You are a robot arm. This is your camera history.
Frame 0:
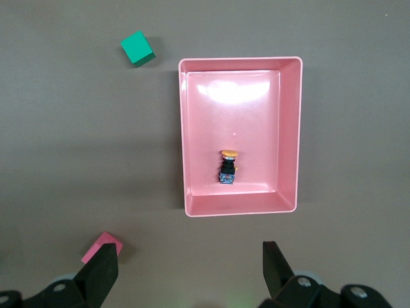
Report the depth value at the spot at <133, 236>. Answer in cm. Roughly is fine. 64 centimetres
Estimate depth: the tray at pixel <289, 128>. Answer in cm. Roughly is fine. 54 centimetres
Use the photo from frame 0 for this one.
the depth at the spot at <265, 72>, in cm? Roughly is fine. 57 centimetres
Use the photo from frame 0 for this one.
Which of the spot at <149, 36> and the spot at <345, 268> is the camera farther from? the spot at <345, 268>
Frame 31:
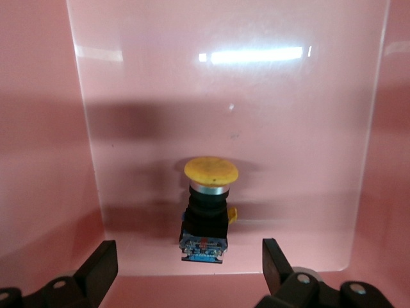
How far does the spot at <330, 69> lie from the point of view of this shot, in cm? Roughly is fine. 18 centimetres
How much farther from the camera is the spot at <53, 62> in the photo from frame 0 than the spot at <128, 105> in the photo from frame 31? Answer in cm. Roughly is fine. 36 centimetres
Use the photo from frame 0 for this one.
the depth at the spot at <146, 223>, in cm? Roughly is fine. 63 centimetres
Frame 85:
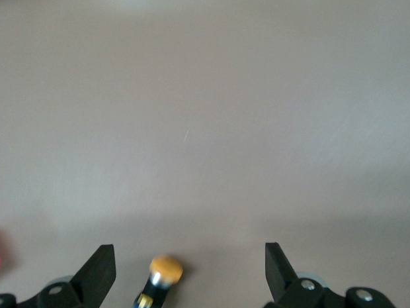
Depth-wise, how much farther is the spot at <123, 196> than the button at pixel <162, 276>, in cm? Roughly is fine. 5 centimetres
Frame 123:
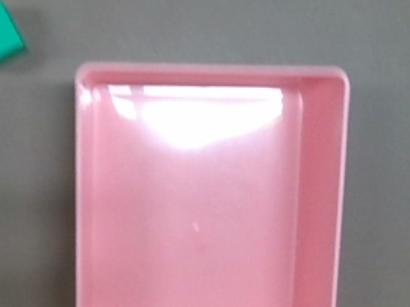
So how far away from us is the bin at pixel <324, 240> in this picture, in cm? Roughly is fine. 57 centimetres
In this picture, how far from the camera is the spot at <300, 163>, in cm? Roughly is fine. 64 centimetres
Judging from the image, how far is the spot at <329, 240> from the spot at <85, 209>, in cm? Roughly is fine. 25 centimetres
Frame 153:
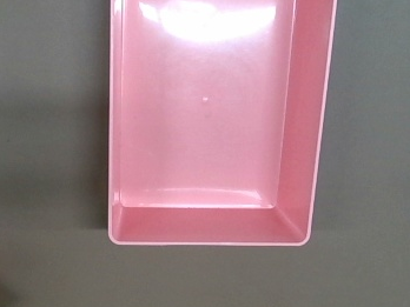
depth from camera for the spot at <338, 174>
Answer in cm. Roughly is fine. 66 centimetres
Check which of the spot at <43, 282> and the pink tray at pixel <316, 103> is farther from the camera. the spot at <43, 282>
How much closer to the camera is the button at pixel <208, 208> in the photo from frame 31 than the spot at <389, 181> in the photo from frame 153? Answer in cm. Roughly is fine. 49 centimetres
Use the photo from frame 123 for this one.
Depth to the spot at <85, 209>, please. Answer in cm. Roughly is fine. 60 centimetres
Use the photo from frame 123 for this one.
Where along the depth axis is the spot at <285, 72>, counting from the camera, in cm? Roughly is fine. 54 centimetres
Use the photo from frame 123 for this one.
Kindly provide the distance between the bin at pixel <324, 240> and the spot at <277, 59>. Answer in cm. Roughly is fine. 19 centimetres
